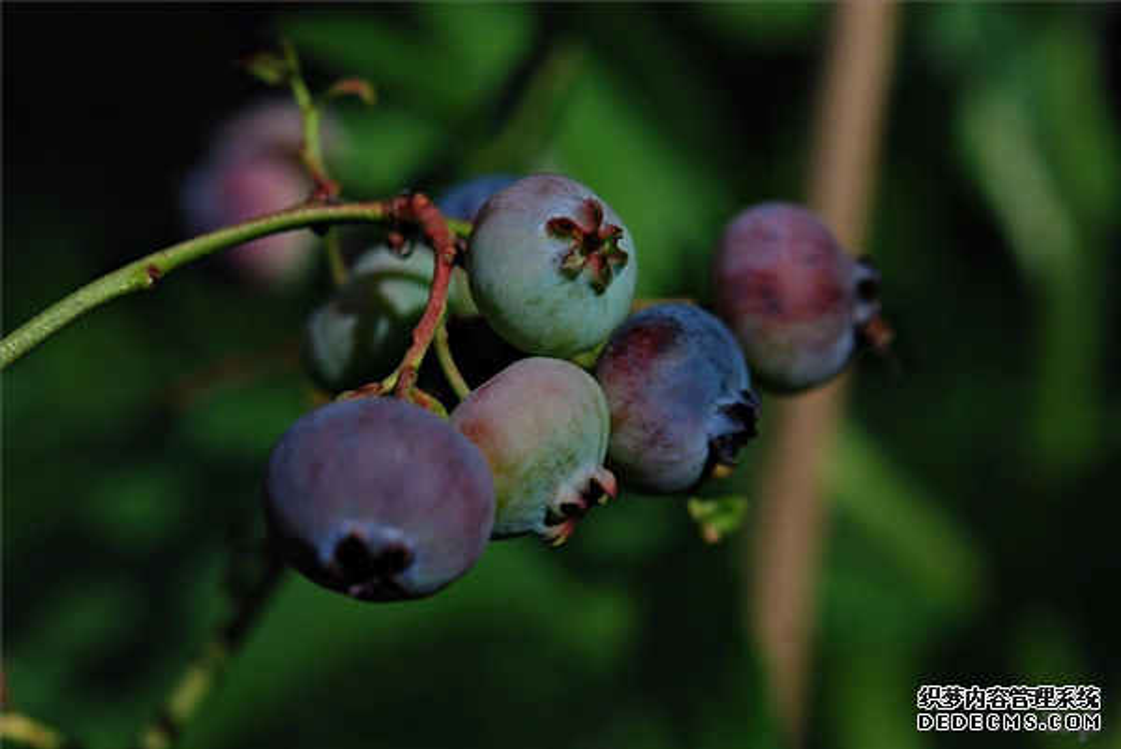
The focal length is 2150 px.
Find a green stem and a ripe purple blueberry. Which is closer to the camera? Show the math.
Green stem: at (309, 127), depth ≈ 15.8 cm
Ripe purple blueberry: at (378, 499), depth ≈ 12.6 cm
Depths: 12.6 < 15.8
Answer: ripe purple blueberry
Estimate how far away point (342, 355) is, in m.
0.15
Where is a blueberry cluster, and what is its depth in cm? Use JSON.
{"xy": [540, 398], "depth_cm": 13.5}
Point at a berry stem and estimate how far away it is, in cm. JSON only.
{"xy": [438, 288], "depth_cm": 13.5}
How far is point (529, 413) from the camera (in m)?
0.14
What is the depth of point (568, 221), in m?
0.14
